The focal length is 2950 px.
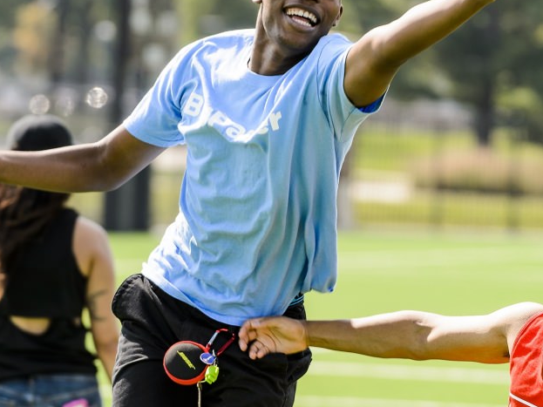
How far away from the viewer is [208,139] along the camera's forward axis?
958 centimetres

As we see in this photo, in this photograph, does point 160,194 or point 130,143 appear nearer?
point 130,143

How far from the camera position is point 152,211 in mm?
55090

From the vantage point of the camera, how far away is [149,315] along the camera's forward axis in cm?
993

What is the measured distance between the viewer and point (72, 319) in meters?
12.2

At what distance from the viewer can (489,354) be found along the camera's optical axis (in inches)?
389

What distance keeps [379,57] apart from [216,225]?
3.70ft

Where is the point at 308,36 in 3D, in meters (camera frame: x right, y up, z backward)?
(0.12, 0.54, -9.52)

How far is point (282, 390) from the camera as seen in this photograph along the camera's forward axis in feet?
32.4

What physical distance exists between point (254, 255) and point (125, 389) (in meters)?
0.66

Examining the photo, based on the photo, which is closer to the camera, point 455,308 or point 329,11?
point 329,11

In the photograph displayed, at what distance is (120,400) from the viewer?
382 inches

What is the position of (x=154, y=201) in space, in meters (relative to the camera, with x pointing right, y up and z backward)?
(-2.34, 0.03, -59.09)

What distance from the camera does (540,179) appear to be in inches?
2869

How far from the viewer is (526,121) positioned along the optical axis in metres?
68.9

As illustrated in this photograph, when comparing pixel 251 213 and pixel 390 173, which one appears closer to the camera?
pixel 251 213

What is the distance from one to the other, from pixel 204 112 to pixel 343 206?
166ft

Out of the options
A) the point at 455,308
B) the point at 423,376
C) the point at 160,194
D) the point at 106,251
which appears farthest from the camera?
the point at 160,194

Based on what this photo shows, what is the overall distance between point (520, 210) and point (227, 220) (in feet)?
205

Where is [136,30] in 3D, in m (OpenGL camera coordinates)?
(-2.43, 3.11, -53.01)

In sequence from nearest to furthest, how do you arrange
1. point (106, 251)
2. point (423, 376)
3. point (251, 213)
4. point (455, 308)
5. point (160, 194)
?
point (251, 213) → point (106, 251) → point (423, 376) → point (455, 308) → point (160, 194)

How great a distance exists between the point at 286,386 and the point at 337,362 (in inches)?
592

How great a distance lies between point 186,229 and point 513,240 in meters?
48.0
